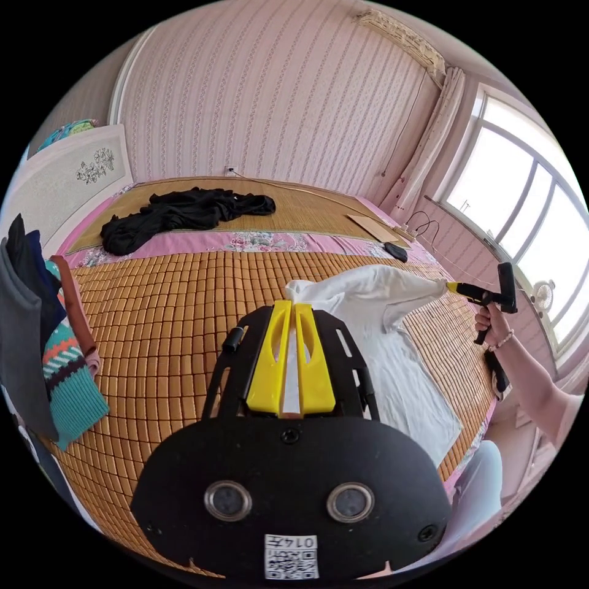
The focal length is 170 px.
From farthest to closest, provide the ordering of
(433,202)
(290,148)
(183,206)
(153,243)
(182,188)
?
1. (433,202)
2. (290,148)
3. (182,188)
4. (183,206)
5. (153,243)

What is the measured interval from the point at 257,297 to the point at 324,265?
0.264 m

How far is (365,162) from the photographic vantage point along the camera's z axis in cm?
128.0

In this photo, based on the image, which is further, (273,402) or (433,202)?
(433,202)

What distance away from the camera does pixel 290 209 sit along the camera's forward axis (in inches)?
32.92

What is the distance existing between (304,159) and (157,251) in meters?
1.369

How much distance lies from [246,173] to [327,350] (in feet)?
5.073

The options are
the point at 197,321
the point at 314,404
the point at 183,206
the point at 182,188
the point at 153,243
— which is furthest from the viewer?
the point at 182,188

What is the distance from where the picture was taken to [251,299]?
15.93 inches

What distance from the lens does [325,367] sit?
7.5 cm

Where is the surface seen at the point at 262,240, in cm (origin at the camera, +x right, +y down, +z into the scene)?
(-12.3, -21.6, 58.5)

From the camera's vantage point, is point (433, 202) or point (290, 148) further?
point (433, 202)

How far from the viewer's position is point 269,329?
0.096 meters

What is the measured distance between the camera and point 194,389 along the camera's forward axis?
0.243 metres

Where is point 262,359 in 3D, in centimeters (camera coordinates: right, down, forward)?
(-1.6, 2.7, 7.8)

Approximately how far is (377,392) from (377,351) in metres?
0.102

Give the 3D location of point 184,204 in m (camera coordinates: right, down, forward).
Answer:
(-0.446, -0.387, 0.540)

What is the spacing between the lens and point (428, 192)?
130.0 cm

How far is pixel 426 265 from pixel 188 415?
125.5 cm

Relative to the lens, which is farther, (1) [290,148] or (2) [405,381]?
(1) [290,148]

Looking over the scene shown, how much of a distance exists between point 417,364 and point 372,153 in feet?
6.032

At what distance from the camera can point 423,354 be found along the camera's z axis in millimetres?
425

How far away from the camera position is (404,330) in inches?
18.21
